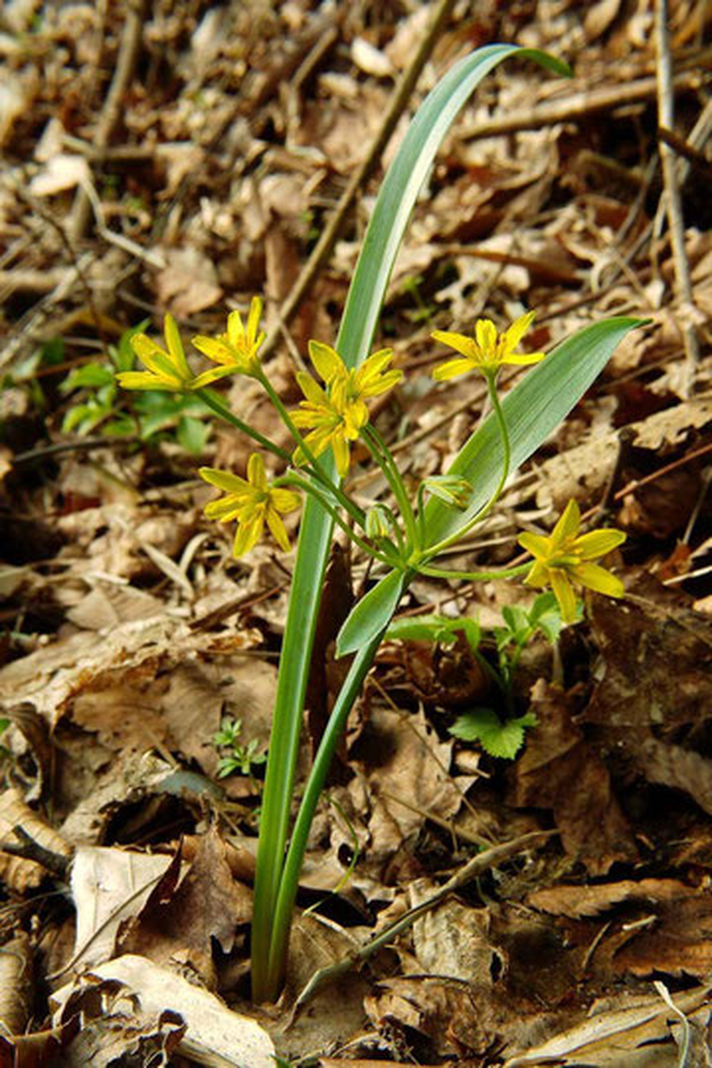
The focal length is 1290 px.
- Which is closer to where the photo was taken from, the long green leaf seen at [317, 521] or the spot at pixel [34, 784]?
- the long green leaf seen at [317, 521]
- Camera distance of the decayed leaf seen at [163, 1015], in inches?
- 9.7 in
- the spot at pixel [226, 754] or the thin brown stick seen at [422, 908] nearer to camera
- the thin brown stick seen at [422, 908]
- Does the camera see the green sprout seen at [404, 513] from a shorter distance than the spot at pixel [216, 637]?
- yes
